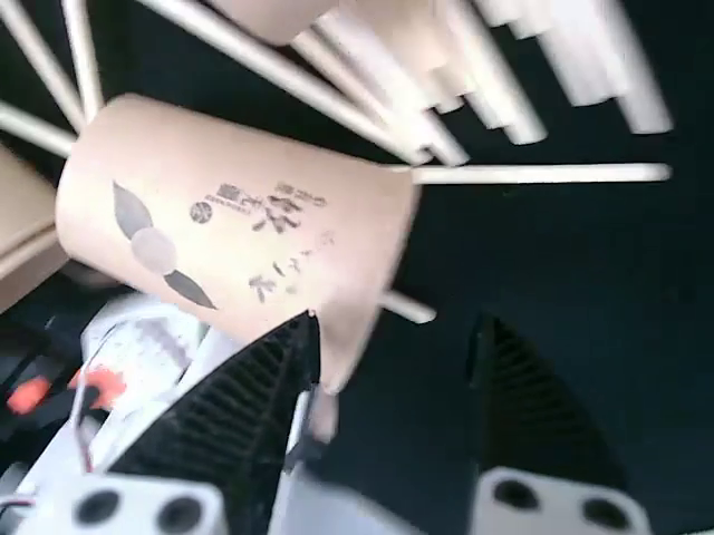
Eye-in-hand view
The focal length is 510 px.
How far away from the viewer does the point at x=199, y=103 sit?
Options: 6.7in | 12.1in | 21.8in

6.7in

Find the distance between the point at x=455, y=155 and the camera.
Options: 10.2in | 6.5in

6.5in

Which is closer to the camera if you compare the point at x=618, y=183 and the point at x=523, y=445?
Options: the point at x=523, y=445 | the point at x=618, y=183

the point at x=523, y=445

what is distance of the point at x=658, y=107 to the camera
Options: 5.9in | 3.1in | 1.6in

5.9in

What's the distance from my viewpoint to the point at x=391, y=144?
Options: 11.5in | 6.6in

6.6in

